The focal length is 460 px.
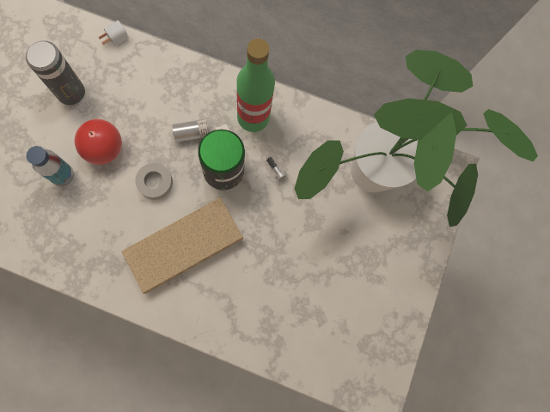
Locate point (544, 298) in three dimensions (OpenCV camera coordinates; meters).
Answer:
(0.830, 0.286, 1.481)

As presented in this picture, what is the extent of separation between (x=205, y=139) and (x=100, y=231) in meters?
0.253

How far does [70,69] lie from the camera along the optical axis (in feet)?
2.499

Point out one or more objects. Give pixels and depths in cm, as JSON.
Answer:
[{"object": "can", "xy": [55, 72], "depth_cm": 72.4}, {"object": "box", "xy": [181, 245], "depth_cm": 76.7}, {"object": "bolt", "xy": [276, 169], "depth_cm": 81.8}]

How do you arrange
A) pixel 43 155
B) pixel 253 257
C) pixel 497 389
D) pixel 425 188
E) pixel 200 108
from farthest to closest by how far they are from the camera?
pixel 497 389, pixel 200 108, pixel 253 257, pixel 43 155, pixel 425 188

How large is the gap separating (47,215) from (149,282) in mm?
224

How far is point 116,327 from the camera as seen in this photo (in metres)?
1.363

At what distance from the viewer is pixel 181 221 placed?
776mm

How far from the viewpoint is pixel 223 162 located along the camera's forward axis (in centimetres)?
71.7

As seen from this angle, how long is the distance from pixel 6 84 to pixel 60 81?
16.7 centimetres

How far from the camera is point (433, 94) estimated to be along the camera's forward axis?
1.333 metres

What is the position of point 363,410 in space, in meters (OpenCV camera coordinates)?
(0.142, 0.332, 0.758)

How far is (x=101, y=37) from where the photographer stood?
0.845 meters

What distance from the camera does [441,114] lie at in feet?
1.777

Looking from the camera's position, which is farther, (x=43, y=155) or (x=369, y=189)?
(x=369, y=189)

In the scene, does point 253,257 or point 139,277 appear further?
point 253,257

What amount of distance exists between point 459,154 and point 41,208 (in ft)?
2.483

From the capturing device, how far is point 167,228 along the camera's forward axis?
2.531 feet
